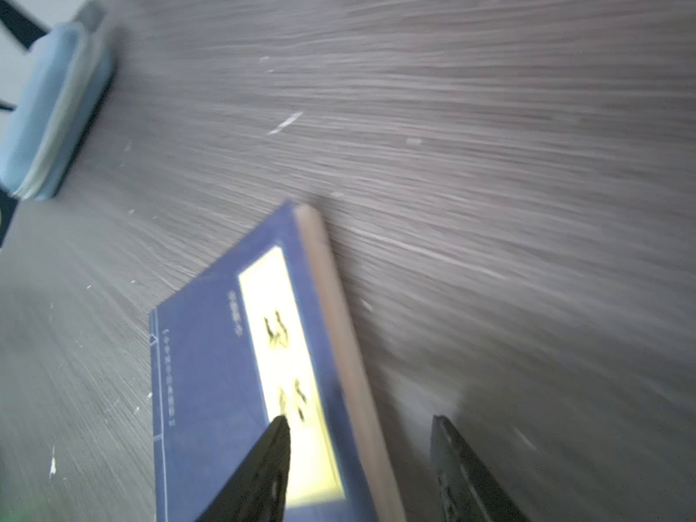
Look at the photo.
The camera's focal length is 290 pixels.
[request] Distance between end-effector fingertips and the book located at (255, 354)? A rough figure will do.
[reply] 6 centimeters
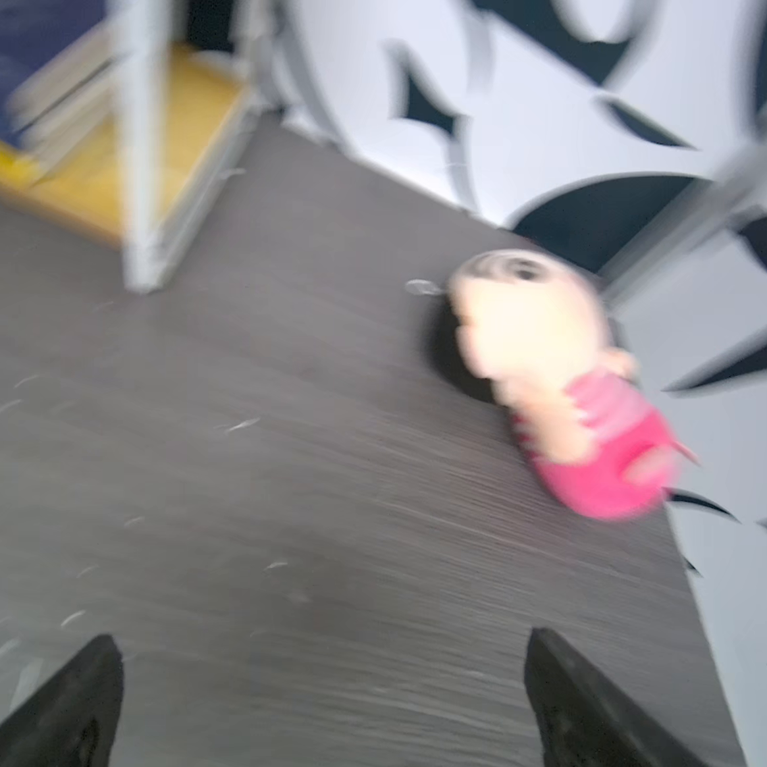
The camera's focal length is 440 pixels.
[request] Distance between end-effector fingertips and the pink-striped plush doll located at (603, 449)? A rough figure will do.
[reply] 23 centimeters
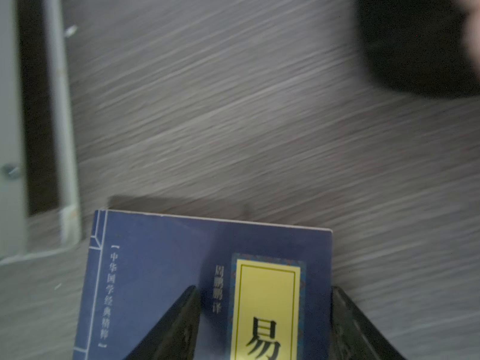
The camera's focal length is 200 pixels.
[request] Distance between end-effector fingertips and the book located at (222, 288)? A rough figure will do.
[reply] 2 centimeters
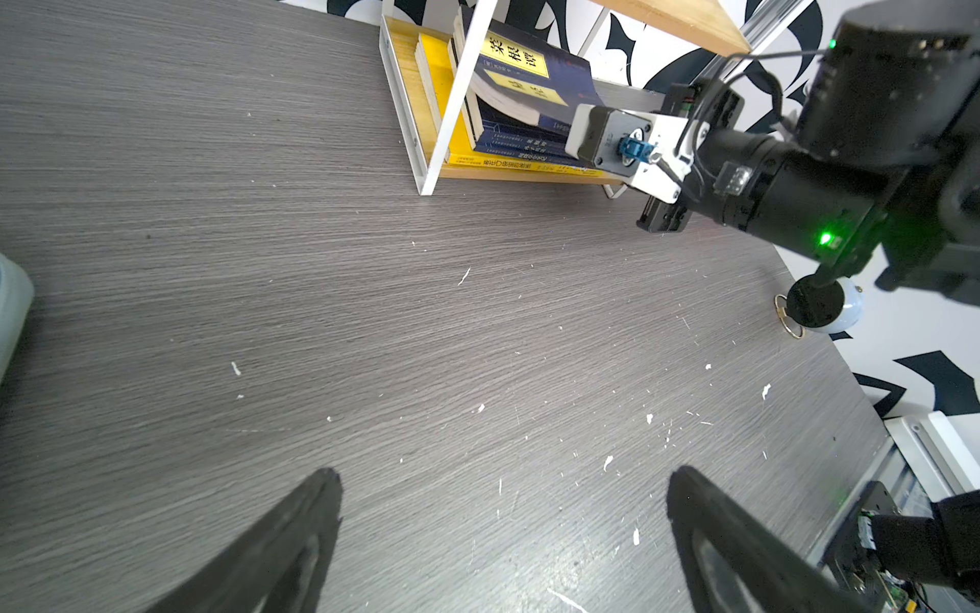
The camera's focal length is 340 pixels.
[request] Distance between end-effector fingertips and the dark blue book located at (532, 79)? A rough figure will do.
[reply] 38 centimeters
